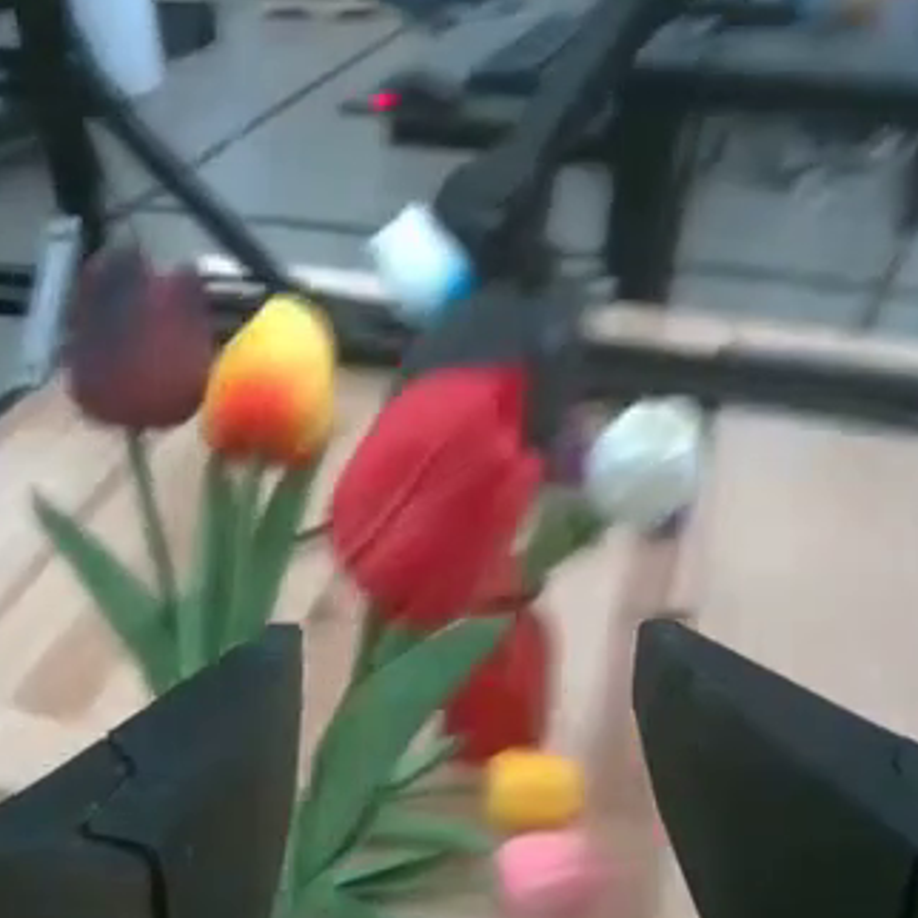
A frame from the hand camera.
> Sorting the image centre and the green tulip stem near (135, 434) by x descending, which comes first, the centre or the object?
the centre
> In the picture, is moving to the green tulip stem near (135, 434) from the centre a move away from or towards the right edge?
away from
